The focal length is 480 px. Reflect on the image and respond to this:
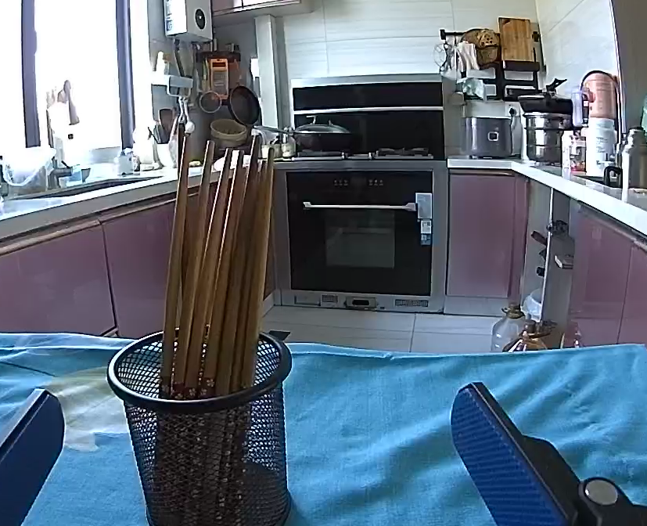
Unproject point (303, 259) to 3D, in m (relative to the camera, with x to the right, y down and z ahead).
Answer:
(-0.105, -0.019, 2.585)

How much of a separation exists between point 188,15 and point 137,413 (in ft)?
8.883

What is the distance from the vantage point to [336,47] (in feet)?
9.095

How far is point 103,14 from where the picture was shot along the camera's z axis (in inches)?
82.40

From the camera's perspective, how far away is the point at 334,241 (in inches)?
99.32

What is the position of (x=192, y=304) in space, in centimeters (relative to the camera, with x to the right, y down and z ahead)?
(-7.1, 2.3, 25.5)

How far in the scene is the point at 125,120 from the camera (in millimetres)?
2369

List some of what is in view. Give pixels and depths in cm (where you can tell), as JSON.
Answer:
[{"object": "large window", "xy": [10, 16]}, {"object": "built-in oven", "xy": [362, 235], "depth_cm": 248.2}, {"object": "black mesh cup", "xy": [210, 447]}, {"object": "wooden chopsticks", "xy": [221, 259], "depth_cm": 26.6}]

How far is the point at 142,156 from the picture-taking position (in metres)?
2.355

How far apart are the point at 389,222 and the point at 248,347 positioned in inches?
87.48

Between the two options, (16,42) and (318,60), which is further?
(318,60)

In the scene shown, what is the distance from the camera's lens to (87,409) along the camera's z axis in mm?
338

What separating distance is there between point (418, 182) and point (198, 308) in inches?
86.05

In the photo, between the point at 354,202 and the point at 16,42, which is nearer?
the point at 16,42

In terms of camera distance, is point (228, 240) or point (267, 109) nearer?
point (228, 240)

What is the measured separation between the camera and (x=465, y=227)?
2.329m

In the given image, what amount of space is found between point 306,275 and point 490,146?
121.4cm

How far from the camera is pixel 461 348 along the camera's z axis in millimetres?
2098
